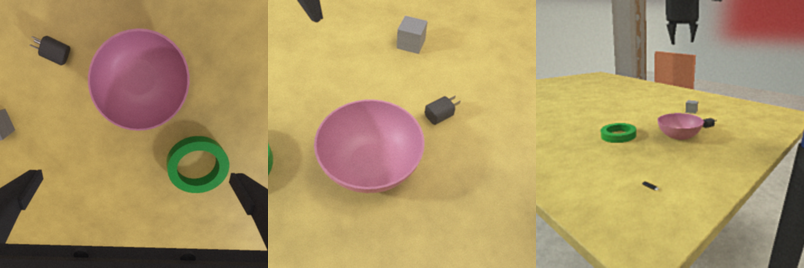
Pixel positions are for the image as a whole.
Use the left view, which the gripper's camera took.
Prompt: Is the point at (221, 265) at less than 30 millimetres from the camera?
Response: nope

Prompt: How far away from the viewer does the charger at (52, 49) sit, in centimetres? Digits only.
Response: 34.5

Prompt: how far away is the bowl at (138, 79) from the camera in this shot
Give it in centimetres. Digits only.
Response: 38.3

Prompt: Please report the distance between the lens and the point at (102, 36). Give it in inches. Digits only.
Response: 14.2

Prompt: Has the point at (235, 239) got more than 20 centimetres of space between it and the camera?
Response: yep

